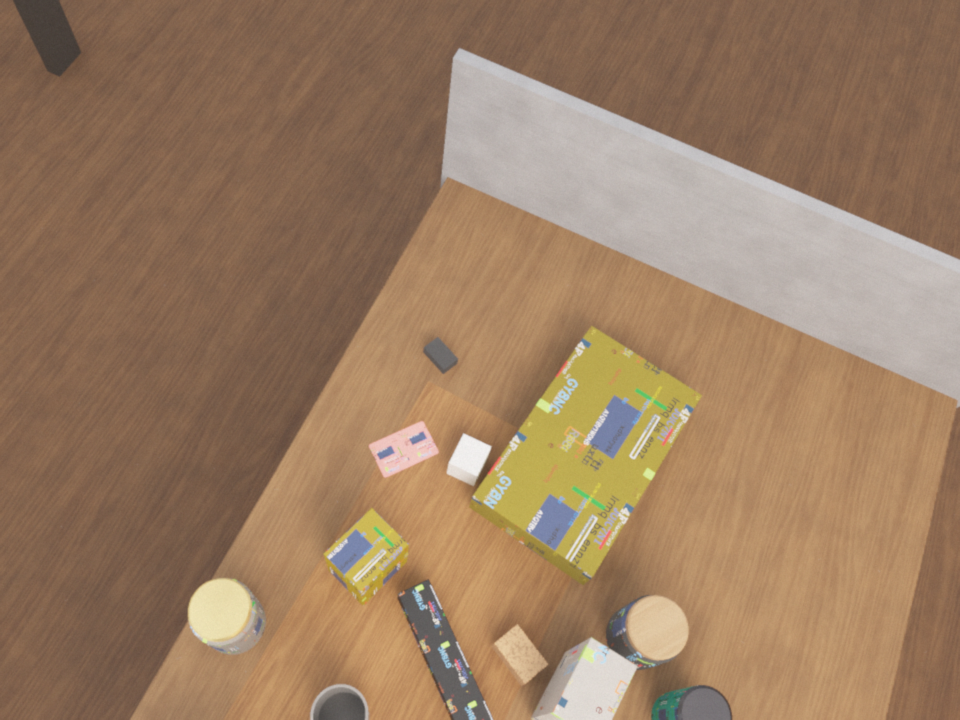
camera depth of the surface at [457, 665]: 111 centimetres
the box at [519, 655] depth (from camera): 112 centimetres
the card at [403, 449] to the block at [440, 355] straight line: 15 centimetres
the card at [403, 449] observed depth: 126 centimetres
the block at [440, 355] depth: 131 centimetres
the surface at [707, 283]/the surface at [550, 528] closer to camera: The surface at [550, 528]
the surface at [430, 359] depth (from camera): 132 centimetres
